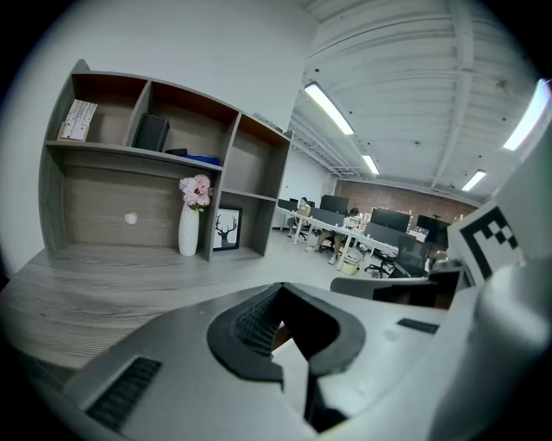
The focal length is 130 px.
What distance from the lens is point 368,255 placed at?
10.995 feet

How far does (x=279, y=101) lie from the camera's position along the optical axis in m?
0.559

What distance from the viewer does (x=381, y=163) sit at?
3.133 meters

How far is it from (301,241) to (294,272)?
10.169 feet

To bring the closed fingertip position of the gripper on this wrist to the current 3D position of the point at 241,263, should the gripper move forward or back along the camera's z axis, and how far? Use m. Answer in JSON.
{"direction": "forward", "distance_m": 0.384}

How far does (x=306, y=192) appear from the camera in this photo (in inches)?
179.21

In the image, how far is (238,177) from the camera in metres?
0.558

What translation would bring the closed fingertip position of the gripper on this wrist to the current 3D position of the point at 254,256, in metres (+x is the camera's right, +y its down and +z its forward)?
(-0.118, 0.115, 0.481)

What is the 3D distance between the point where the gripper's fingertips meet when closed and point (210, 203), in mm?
439

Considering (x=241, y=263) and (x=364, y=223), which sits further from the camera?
(x=364, y=223)

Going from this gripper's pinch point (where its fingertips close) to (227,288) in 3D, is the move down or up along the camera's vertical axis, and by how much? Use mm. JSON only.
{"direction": "down", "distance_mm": 147}

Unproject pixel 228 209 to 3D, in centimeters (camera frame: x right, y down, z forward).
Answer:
(-22.4, -4.7, 55.8)

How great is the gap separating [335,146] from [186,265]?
13.353 feet

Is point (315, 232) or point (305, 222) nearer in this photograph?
point (305, 222)

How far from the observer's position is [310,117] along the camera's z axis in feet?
7.497

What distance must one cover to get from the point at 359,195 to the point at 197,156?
17.858 ft

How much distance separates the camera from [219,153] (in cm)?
44.5

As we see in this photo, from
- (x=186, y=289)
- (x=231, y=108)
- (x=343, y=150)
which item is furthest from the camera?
(x=343, y=150)

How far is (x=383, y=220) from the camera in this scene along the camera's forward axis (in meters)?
1.748

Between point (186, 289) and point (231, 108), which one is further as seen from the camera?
point (231, 108)

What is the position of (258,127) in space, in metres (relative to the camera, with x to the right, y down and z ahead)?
(-0.080, -0.371, 0.449)

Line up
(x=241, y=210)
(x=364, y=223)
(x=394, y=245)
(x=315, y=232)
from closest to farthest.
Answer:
1. (x=241, y=210)
2. (x=394, y=245)
3. (x=364, y=223)
4. (x=315, y=232)

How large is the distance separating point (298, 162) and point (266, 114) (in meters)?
3.815

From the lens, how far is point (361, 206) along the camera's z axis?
4447mm

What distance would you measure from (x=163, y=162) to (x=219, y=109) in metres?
0.266

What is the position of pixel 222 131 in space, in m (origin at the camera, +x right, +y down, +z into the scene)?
(-0.228, -0.366, 0.451)

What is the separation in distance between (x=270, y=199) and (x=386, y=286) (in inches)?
19.67
